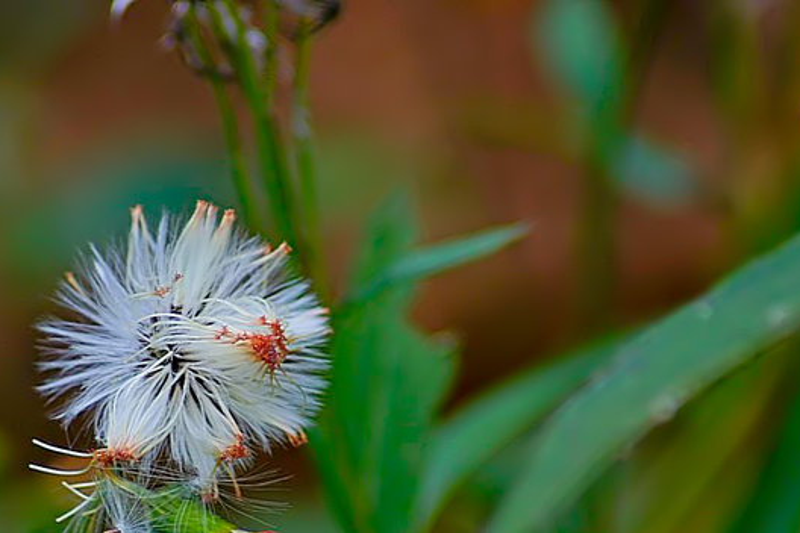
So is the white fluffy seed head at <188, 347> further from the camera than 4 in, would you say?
Yes.
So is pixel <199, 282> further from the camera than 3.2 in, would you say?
Yes.
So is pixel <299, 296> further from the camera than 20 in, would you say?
No.
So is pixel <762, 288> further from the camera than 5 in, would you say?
Yes.
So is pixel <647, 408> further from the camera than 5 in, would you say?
Yes.
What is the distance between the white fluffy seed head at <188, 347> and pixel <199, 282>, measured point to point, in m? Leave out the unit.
0.006
